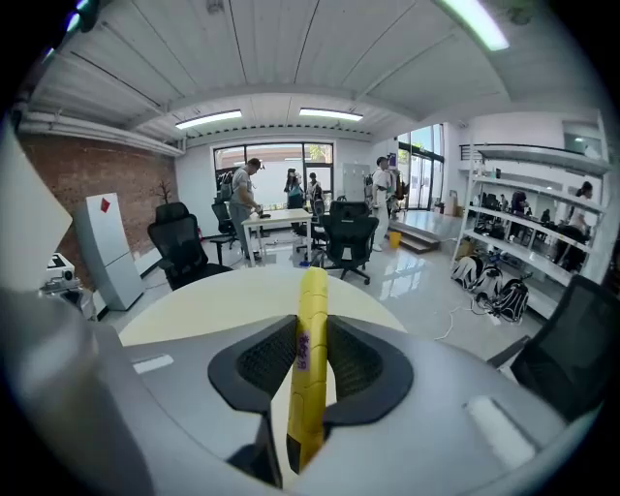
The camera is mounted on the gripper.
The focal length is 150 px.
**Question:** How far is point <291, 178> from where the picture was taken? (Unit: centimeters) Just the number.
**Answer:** 326.0

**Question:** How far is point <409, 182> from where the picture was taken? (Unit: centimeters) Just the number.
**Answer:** 479.8

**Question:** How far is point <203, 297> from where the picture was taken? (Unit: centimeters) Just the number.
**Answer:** 49.4

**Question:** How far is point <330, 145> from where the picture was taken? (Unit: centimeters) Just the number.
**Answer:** 404.7

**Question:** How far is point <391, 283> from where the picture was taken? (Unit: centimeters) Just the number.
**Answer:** 174.9

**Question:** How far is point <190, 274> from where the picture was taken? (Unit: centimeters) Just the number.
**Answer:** 124.0

